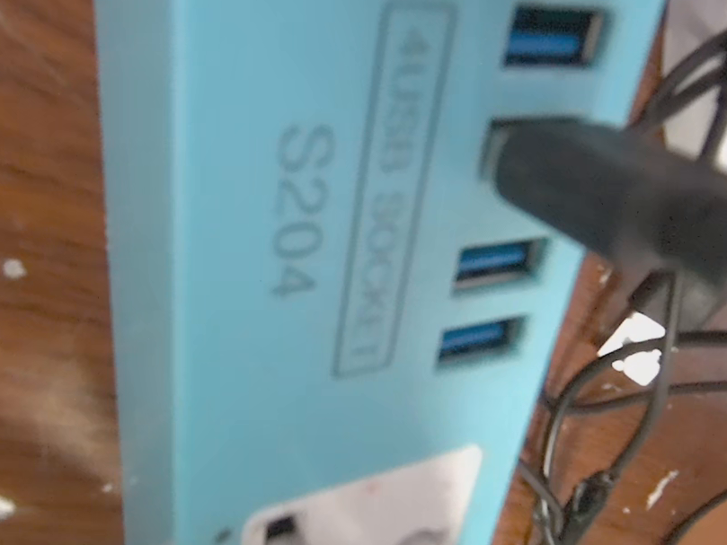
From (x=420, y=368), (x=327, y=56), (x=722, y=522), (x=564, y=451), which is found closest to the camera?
(x=327, y=56)

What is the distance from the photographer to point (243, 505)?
0.069m

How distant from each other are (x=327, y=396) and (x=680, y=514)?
23.6 centimetres

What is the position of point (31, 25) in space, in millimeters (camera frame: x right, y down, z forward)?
(-38, -26, 62)

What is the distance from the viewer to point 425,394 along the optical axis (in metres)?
0.075

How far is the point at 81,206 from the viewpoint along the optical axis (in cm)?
7.5

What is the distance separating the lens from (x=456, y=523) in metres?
0.088

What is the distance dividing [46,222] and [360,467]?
4.9 centimetres

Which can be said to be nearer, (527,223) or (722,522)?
(527,223)

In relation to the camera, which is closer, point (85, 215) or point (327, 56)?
point (327, 56)

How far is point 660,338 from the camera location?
17.7 cm

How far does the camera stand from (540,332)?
0.079m

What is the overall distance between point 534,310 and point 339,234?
0.028 metres

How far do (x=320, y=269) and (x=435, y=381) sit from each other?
0.022 meters

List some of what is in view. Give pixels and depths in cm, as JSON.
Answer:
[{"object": "power strip", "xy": [312, 239], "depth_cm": 6.0}]

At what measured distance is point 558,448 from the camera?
0.181m

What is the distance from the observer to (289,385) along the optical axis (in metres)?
0.066

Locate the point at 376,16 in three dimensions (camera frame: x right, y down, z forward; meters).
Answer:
(0.001, -0.021, 0.053)
